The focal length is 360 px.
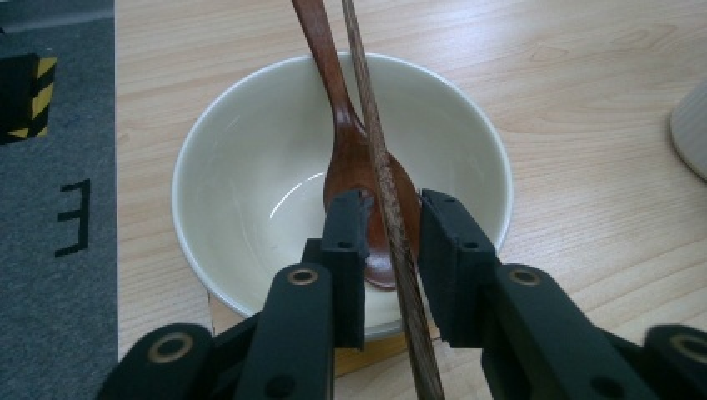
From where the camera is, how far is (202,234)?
5.03 inches

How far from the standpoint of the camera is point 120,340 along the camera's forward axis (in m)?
0.165

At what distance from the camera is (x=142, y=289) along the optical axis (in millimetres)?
176

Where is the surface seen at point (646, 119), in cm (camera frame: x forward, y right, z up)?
(23.5, 19.1, 5.3)

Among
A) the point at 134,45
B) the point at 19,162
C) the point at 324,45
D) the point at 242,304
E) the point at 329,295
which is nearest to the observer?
the point at 329,295

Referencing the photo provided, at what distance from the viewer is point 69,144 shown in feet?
3.191

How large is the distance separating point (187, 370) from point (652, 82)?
32.5cm

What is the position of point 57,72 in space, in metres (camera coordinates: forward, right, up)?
(1.103, -0.913, 0.391)

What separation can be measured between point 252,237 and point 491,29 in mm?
241

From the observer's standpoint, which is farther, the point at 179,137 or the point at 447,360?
the point at 179,137

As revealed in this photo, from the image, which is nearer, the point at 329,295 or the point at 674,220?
the point at 329,295

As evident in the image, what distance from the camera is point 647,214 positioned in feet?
0.658

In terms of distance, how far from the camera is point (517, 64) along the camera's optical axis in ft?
0.850

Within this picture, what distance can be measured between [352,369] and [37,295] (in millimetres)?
930

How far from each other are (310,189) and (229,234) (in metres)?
0.053

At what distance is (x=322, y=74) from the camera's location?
15.4 cm

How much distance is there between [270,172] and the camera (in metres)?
0.176

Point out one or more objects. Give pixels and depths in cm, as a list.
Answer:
- single chopstick (367, 92): 12.7 cm
- brown wooden spoon (334, 75): 15.3 cm
- cream bowl (192, 167): 13.3 cm
